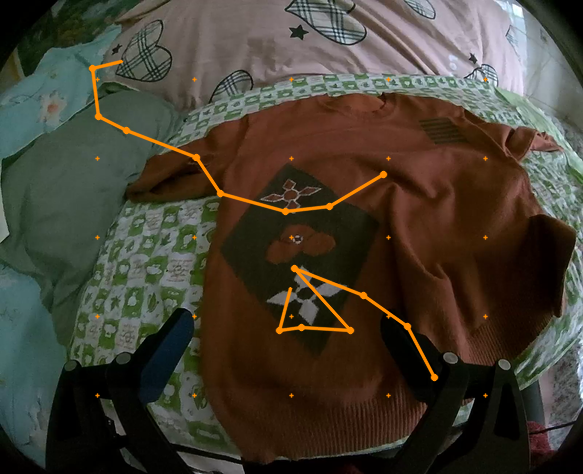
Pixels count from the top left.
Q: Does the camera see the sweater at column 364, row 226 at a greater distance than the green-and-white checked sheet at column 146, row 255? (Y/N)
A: N
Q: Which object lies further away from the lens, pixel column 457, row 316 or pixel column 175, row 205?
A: Pixel column 175, row 205
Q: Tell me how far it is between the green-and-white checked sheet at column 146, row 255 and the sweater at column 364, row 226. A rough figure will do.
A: Roughly 29 cm
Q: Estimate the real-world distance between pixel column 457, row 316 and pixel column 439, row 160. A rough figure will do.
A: Roughly 24 cm
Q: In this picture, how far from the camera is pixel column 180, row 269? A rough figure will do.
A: Roughly 26 cm
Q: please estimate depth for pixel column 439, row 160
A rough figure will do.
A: Roughly 27 cm
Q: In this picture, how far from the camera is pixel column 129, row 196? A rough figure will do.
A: Roughly 37 cm
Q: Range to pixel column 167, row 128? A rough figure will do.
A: Roughly 46 cm
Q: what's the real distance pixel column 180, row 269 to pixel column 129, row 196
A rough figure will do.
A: Roughly 26 cm
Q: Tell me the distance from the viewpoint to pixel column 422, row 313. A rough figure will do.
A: Roughly 16 cm
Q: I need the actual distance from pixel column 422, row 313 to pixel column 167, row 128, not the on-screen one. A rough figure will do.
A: Roughly 62 cm
